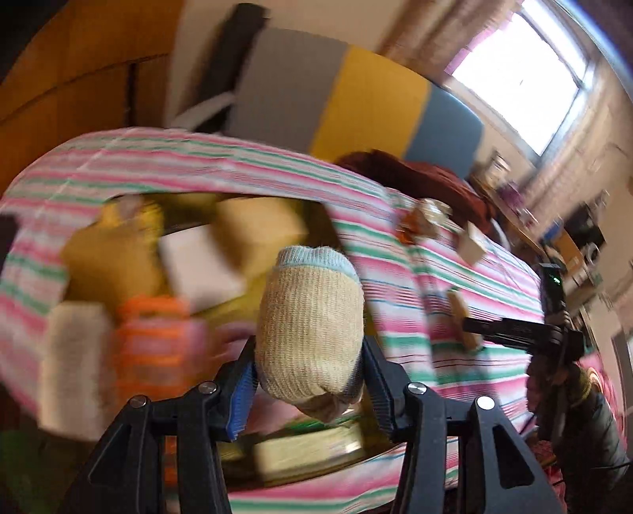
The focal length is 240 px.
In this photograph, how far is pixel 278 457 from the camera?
0.131m

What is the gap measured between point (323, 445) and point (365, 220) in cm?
32.3

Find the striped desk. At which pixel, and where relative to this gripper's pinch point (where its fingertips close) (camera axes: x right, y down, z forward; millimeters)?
(455,276), offset (254, -28, 248)

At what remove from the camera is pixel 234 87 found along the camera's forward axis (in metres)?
0.741

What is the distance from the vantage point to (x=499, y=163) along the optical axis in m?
0.957

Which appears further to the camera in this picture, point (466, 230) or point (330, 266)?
point (466, 230)

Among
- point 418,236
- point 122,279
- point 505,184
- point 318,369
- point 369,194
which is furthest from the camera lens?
point 505,184

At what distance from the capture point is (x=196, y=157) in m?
0.354

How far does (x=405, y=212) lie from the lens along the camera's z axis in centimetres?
45.7

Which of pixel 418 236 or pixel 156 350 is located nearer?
pixel 156 350

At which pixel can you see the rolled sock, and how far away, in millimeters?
[310,328], 94 millimeters

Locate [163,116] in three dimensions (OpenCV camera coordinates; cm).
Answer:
(-82.5, -87.0, 93.2)

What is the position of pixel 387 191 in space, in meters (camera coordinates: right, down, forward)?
(0.169, -0.184, 0.506)

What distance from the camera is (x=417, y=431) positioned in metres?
0.053

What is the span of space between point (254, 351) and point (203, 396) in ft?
0.116

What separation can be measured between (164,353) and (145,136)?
0.494 metres

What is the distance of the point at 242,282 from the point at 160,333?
3.75 inches

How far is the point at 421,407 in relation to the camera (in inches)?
2.47

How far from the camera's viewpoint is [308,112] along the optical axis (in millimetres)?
783
